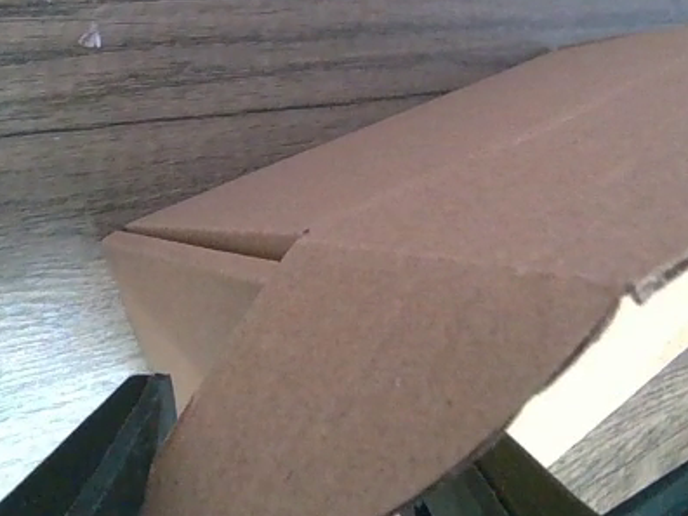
The box at (485, 263): lateral and vertical shift needed to align the TCP? Answer in cm. -> 2.4 centimeters right; 2.6 centimeters up
